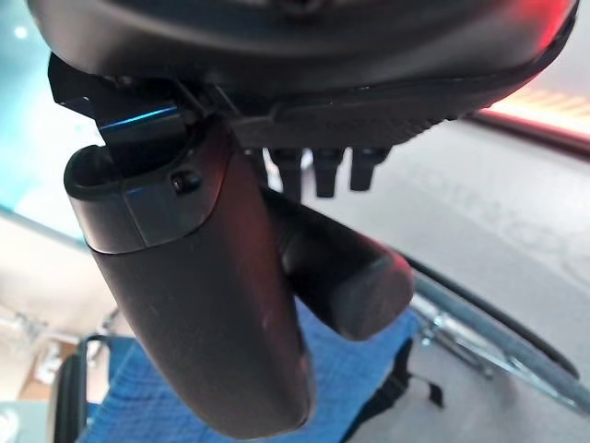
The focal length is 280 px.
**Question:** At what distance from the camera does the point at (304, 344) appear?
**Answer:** 71 mm

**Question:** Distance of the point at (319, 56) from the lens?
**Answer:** 45 mm

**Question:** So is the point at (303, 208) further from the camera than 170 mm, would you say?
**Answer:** No

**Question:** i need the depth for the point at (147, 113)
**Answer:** 48 mm

